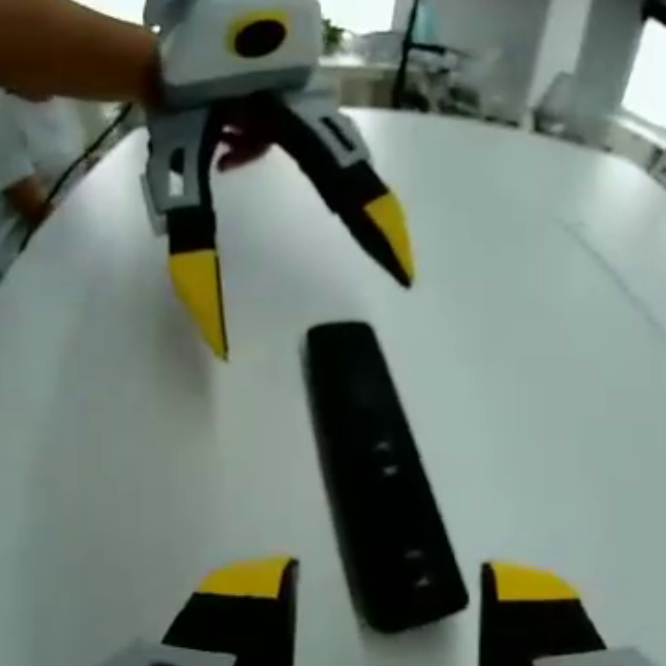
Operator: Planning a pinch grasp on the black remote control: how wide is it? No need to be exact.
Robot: It measures about 40 millimetres.
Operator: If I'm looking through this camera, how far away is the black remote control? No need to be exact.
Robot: The camera is 134 millimetres from the black remote control.
